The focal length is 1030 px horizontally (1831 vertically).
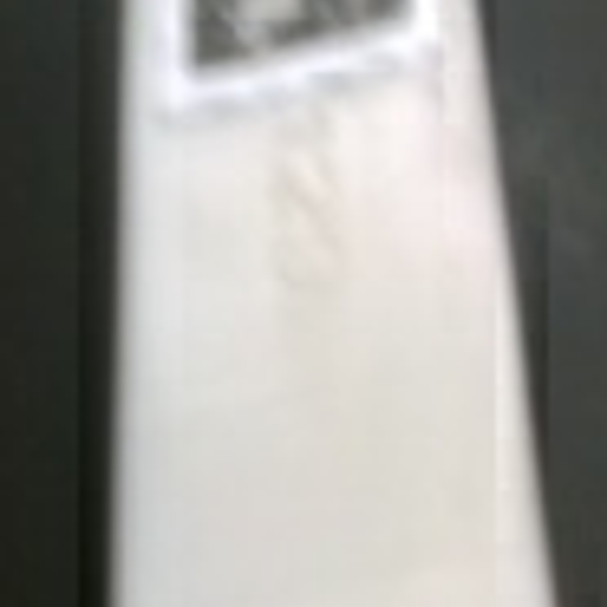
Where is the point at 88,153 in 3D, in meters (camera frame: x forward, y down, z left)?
(0.163, -0.014, 0.034)

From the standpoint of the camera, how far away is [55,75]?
0.554 ft

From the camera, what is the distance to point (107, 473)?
0.145 metres

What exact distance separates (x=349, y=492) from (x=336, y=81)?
0.023 meters

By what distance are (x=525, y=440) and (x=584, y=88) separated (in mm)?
87

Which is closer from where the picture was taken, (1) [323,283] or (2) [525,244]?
(1) [323,283]

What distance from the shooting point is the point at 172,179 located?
8.7 centimetres

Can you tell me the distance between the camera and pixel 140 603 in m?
0.075

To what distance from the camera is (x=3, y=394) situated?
0.495ft

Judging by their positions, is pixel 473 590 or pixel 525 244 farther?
pixel 525 244

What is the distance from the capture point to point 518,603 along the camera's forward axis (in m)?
0.072

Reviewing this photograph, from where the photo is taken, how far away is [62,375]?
0.151m

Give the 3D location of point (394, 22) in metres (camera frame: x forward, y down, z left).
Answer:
(0.090, -0.014, -0.008)

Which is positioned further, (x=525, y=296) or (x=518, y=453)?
(x=525, y=296)

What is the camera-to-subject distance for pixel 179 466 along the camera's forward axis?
7.8cm

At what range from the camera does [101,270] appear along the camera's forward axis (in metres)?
0.156

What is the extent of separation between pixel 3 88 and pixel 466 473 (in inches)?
4.54

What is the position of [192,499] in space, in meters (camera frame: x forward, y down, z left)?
(0.077, 0.008, 0.008)
